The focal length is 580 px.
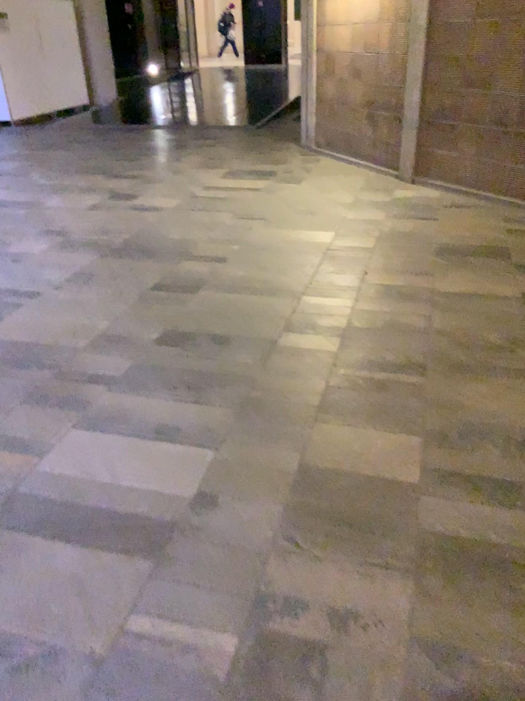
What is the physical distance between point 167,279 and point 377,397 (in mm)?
1691

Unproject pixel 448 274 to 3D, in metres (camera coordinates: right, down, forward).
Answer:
(1.12, -0.41, 3.49)

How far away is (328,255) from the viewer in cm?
381

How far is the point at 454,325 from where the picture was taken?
289 cm

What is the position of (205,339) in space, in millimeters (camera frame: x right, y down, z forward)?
(-275, -16, 2836)

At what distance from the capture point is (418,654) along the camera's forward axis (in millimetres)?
1388

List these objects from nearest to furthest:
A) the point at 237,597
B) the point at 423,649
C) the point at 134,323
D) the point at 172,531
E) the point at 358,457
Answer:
the point at 423,649, the point at 237,597, the point at 172,531, the point at 358,457, the point at 134,323

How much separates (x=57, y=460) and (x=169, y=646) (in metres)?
0.89

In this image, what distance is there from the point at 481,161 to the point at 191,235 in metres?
2.43

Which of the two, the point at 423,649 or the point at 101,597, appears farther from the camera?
the point at 101,597

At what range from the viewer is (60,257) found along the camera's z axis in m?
3.97

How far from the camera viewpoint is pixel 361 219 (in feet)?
14.7

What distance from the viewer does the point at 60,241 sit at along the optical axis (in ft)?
14.1

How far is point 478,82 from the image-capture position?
14.9ft

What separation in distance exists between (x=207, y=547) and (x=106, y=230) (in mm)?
3294

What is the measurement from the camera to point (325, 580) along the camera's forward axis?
1.58 meters

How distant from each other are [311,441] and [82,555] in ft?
2.84

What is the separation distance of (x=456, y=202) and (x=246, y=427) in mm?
3452

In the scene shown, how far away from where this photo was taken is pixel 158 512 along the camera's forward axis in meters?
1.84

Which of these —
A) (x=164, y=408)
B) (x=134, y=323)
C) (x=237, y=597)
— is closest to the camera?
(x=237, y=597)

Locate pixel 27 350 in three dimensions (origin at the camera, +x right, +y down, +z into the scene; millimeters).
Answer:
(-1125, 37, 2795)

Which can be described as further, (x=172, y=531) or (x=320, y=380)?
(x=320, y=380)

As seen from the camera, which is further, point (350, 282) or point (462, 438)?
point (350, 282)
